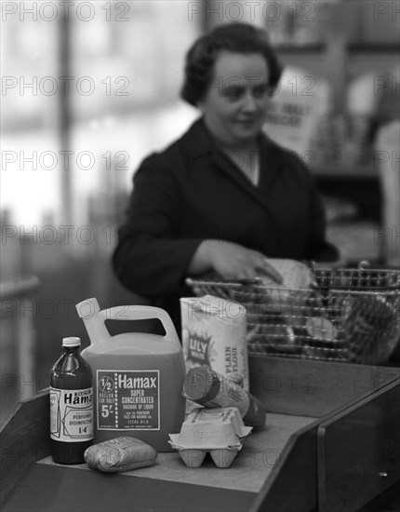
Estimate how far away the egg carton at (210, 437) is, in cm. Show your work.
Opposite edges: (169, 434), (249, 434)
Physical size ≈ 10.3 cm
Apparent size = 249 - 169 = 80 px
Focal length ≈ 2100 px
Depth = focal length · physical size / apparent size = 2100 · 10.3 / 80 = 270.4 cm
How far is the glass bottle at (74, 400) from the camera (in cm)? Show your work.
Opposite edges: (71, 336), (71, 464)
Physical size ≈ 16.5 cm
Apparent size = 464 - 336 = 128 px
Depth = focal length · physical size / apparent size = 2100 · 16.5 / 128 = 270.7 cm
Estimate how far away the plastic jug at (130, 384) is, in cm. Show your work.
Opposite edges: (140, 305), (158, 452)
Physical size ≈ 19.3 cm
Apparent size = √((158 - 140)² + (452 - 305)²) = 148 px
Depth = focal length · physical size / apparent size = 2100 · 19.3 / 148 = 273.9 cm
